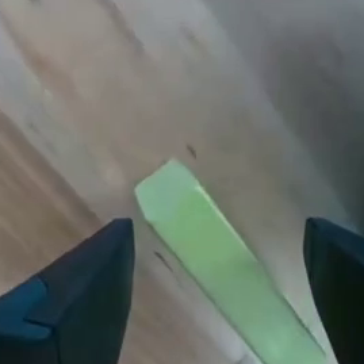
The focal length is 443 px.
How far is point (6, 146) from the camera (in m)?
0.12
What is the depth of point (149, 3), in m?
0.12
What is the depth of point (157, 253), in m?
0.13
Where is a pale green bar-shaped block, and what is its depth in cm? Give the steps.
Location: (225, 273)
Endpoints: (207, 295), (256, 256)
Apparent span = √((256 - 207)² + (295 - 256)²) = 63 px
Actual span ≈ 1.5 cm
Depth = focal length × actual span / apparent span = 443 × 1.5 / 63 = 10.5 cm
